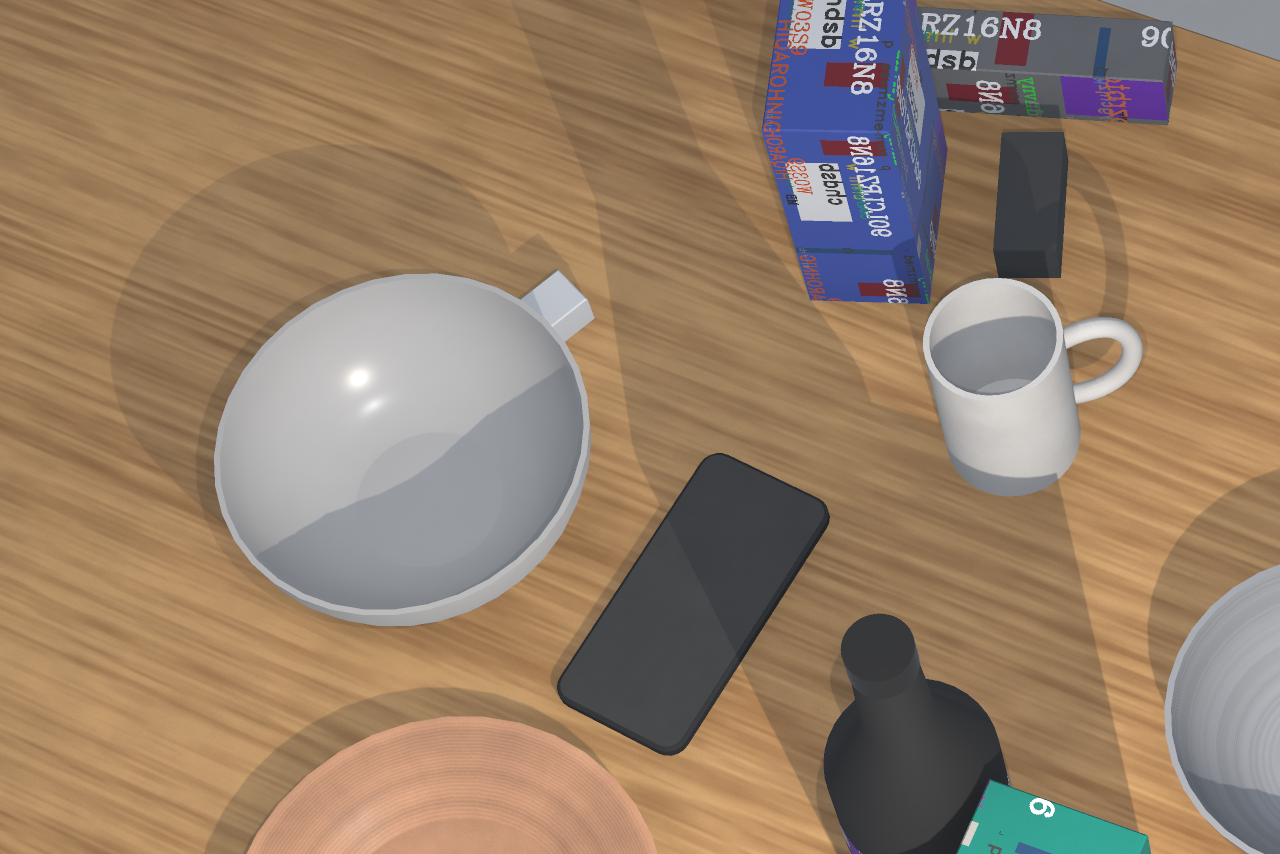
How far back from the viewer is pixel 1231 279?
202.5cm

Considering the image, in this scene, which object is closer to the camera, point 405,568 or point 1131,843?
point 1131,843

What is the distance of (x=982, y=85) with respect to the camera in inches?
81.51

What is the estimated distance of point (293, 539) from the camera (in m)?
2.027

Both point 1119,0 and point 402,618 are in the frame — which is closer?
point 402,618

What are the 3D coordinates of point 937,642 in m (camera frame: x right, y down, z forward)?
(0.144, 0.104, 1.961)

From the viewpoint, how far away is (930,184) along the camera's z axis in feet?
6.679

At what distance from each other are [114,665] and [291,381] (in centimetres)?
16.8

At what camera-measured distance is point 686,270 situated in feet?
6.835

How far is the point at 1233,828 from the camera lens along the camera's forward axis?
73.03 inches

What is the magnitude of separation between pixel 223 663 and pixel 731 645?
0.258 meters

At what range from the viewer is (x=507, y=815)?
1.952 metres

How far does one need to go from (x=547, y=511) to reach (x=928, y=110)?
275 mm

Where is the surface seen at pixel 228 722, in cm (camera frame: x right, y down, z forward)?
(-20.3, 14.6, 200.9)

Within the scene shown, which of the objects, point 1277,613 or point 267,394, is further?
point 267,394

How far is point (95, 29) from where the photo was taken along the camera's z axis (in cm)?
222.2

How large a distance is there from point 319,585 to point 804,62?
1.160 ft
